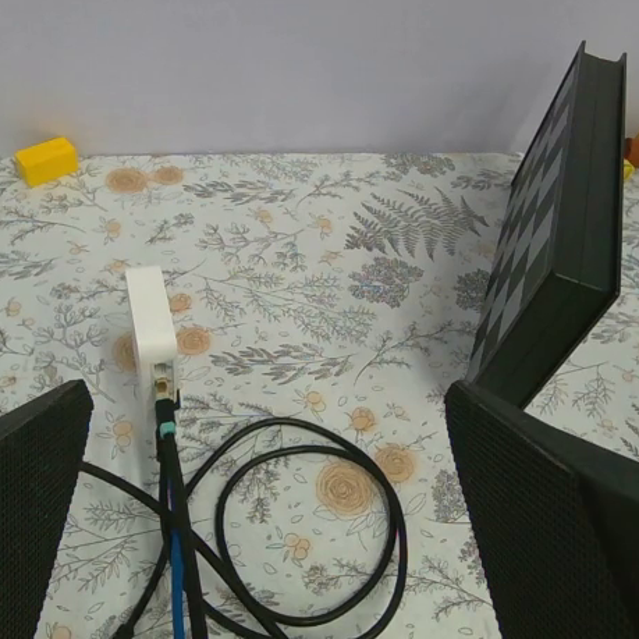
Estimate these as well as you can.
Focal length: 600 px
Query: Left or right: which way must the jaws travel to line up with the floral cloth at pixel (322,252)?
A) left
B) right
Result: B
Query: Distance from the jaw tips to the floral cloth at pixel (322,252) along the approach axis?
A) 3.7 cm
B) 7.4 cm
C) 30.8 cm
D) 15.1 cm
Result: C
